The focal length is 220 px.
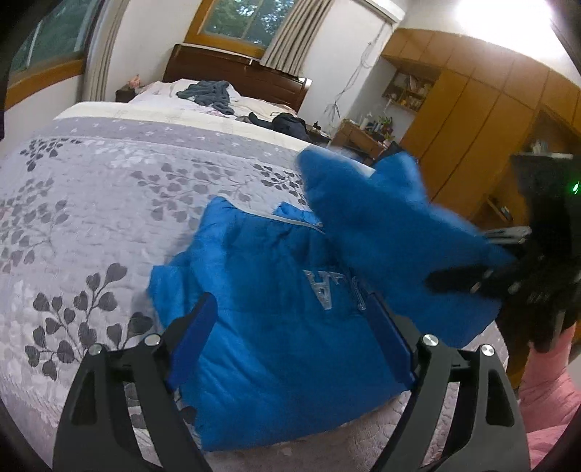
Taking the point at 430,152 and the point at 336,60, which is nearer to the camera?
the point at 430,152

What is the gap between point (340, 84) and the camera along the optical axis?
2.490m

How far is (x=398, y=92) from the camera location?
2.436 meters

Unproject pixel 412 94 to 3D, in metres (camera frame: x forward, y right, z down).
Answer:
(2.219, 1.627, -1.982)

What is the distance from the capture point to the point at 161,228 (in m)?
0.256

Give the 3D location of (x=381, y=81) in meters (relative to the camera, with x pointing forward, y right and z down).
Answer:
(2.516, 1.322, -2.379)

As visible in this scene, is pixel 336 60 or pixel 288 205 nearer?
pixel 288 205

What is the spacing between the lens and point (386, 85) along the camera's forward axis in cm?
257.4

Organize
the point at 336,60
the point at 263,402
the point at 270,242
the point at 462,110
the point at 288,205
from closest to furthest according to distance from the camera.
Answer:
the point at 263,402 < the point at 270,242 < the point at 288,205 < the point at 462,110 < the point at 336,60

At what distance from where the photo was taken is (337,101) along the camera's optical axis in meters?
2.667

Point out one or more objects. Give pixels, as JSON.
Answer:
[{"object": "bed", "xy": [90, 203]}]

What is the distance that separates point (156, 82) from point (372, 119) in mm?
2923

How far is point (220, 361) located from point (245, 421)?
0.052 metres

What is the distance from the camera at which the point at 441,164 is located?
1.551 metres

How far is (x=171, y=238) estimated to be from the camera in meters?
0.254

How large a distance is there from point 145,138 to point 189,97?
5.964 feet

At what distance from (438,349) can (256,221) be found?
0.241 m

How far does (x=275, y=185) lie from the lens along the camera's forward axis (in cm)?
45.4
